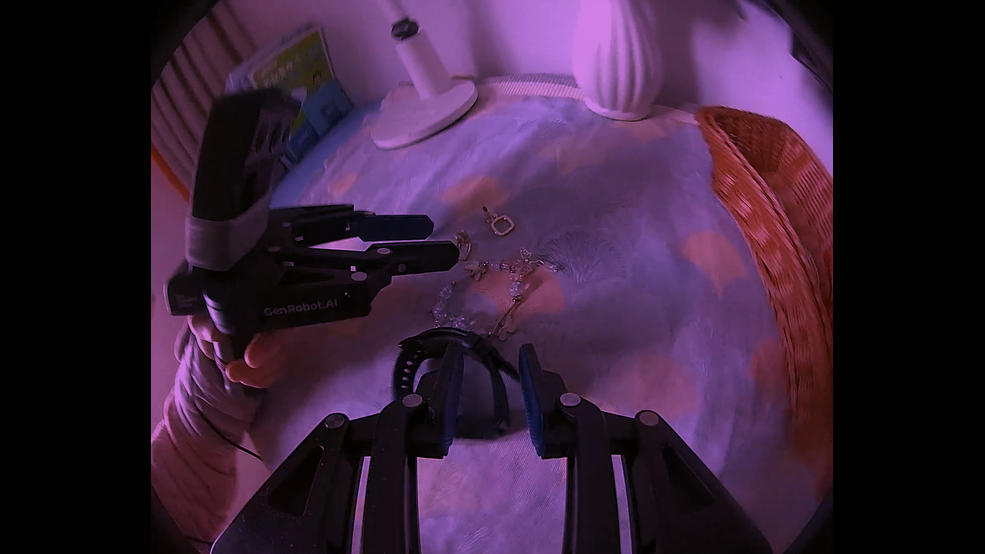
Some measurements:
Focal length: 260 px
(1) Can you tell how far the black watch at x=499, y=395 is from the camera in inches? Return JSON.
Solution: {"answer_in": 5.0}
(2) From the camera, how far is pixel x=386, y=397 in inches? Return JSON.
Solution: {"answer_in": 6.1}
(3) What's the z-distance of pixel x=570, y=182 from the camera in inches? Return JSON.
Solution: {"answer_in": 7.5}
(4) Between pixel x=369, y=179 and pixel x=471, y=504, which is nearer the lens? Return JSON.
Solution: {"answer": "pixel x=471, y=504"}
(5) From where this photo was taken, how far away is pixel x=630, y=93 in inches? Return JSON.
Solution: {"answer_in": 6.6}
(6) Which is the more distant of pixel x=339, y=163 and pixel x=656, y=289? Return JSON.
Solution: {"answer": "pixel x=339, y=163"}
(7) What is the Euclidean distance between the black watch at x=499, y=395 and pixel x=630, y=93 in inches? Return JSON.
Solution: {"answer_in": 10.5}
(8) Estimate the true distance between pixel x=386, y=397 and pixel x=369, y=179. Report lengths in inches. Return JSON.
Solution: {"answer_in": 9.3}
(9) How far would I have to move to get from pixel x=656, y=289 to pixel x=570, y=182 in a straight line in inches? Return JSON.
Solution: {"answer_in": 4.1}
